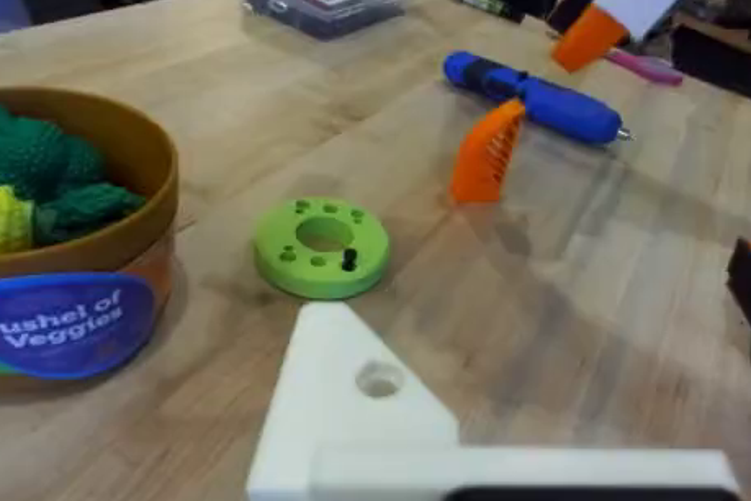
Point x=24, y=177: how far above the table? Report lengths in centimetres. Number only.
8.2
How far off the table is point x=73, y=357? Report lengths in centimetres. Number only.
3.0
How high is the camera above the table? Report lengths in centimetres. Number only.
27.5
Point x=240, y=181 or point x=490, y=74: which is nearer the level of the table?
point x=240, y=181
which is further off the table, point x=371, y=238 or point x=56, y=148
point x=56, y=148
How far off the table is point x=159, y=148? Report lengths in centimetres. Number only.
8.9
